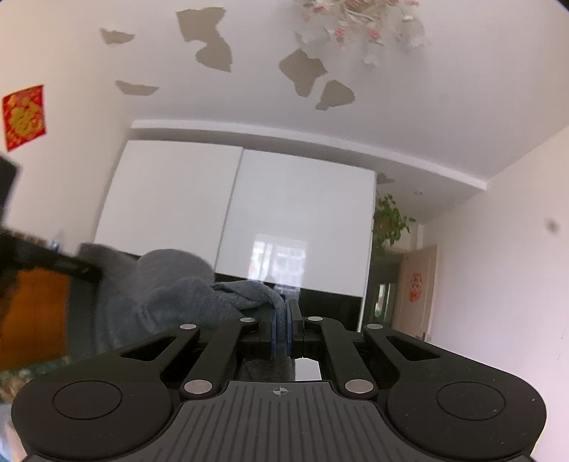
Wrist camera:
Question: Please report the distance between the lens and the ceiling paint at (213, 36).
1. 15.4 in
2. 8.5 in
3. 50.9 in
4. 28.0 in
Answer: 3. 50.9 in

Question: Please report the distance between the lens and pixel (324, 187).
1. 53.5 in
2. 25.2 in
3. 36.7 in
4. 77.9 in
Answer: 4. 77.9 in

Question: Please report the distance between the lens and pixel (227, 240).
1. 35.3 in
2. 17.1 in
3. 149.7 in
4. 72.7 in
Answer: 4. 72.7 in

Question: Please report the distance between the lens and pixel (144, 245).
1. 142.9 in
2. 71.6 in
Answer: 2. 71.6 in

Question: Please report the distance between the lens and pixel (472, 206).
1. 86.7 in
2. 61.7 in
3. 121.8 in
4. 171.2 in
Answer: 1. 86.7 in

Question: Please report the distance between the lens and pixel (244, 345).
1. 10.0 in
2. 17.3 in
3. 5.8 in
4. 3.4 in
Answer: 4. 3.4 in

